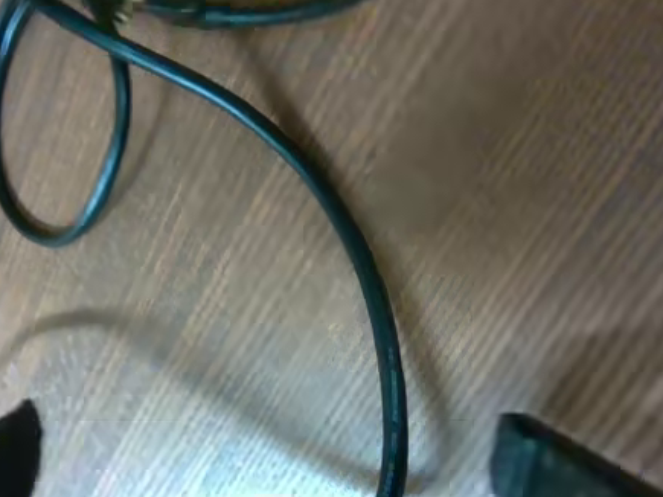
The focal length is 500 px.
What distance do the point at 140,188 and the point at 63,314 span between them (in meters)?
0.068

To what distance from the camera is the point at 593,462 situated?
77 mm

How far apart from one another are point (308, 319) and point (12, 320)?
0.158m

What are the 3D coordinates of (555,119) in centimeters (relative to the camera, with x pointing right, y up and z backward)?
(4.6, 2.7, -10.9)

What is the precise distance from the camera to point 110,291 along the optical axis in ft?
0.579

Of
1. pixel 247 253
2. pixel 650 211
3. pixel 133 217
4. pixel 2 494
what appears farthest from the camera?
pixel 133 217

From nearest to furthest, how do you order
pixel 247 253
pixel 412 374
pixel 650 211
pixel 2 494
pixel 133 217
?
pixel 2 494
pixel 650 211
pixel 412 374
pixel 247 253
pixel 133 217

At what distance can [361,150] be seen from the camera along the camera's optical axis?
13.0 cm

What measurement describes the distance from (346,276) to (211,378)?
5.8cm

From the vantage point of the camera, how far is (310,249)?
0.447 ft

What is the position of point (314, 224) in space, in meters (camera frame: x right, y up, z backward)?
(-0.005, 0.006, -0.136)

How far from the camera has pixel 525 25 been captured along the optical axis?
112 millimetres

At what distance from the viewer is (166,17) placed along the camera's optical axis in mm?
161

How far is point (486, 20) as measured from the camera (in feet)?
0.380

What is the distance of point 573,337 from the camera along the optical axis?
10.7 centimetres

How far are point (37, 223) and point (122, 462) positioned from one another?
10.8cm

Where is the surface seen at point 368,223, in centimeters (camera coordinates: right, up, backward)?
(0.9, 0.6, -12.8)

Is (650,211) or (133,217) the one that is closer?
(650,211)

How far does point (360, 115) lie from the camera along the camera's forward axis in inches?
5.13

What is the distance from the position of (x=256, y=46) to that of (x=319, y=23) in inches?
0.84

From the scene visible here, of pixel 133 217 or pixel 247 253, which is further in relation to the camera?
pixel 133 217

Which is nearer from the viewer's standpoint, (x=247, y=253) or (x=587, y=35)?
(x=587, y=35)

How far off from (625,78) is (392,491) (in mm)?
102
